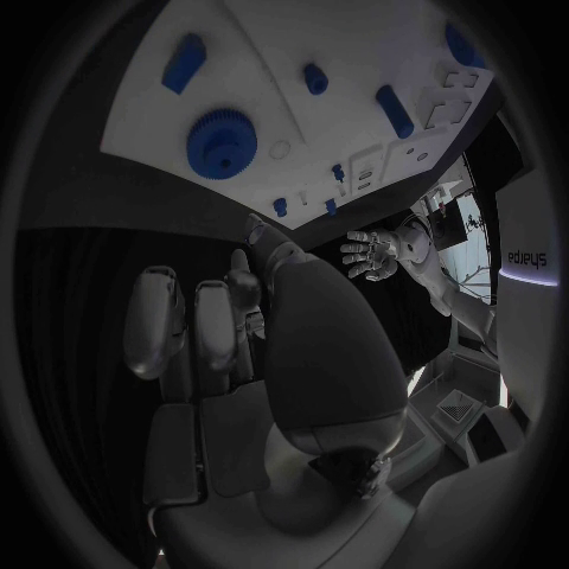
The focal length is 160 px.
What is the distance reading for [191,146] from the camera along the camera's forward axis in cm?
9.3

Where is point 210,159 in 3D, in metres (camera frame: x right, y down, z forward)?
(-0.055, -0.078, 0.104)

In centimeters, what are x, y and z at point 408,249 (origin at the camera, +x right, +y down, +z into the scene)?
(34.7, -7.5, 34.9)

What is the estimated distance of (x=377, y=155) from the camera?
17.7cm

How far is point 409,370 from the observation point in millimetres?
1047

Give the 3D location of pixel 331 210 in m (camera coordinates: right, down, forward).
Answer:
(0.102, -0.119, 0.300)

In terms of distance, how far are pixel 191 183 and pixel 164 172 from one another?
0.034 metres

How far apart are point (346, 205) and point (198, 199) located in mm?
337

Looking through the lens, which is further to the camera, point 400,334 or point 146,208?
point 400,334

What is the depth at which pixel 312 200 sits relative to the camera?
0.285m

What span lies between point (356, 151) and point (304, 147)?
0.273ft

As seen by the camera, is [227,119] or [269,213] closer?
[227,119]

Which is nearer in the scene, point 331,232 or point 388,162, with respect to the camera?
point 388,162

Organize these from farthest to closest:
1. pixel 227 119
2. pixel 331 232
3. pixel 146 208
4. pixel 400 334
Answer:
1. pixel 400 334
2. pixel 331 232
3. pixel 146 208
4. pixel 227 119

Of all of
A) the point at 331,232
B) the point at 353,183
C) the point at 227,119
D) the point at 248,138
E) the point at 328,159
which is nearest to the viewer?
the point at 227,119

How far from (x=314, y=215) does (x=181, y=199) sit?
28.1 cm

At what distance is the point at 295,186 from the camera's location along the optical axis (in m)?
0.223

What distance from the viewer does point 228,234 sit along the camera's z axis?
0.312 m

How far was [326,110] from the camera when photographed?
9.9cm

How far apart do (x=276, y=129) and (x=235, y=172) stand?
0.050m

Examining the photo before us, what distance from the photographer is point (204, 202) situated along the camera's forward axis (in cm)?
19.0

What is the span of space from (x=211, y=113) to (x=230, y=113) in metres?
0.014

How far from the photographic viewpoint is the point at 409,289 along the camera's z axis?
1.078m
